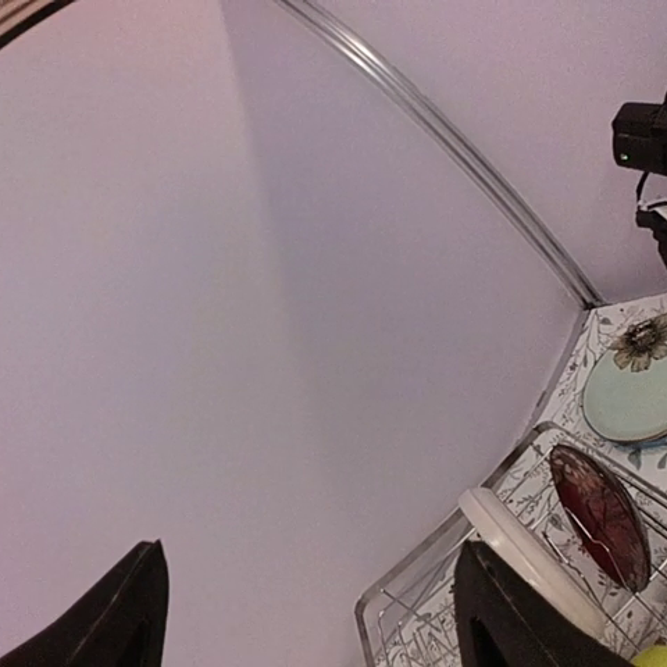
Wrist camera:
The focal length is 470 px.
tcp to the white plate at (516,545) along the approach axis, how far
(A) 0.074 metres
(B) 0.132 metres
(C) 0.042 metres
(B)
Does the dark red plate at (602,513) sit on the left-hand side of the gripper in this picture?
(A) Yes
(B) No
(B)
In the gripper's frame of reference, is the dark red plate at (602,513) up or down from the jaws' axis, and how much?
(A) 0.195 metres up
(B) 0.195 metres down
(B)
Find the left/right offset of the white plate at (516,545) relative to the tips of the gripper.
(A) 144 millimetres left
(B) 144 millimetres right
(B)
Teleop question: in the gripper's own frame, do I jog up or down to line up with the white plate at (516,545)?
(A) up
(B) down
(B)
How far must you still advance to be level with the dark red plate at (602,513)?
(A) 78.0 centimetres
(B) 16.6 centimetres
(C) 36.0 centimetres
(B)
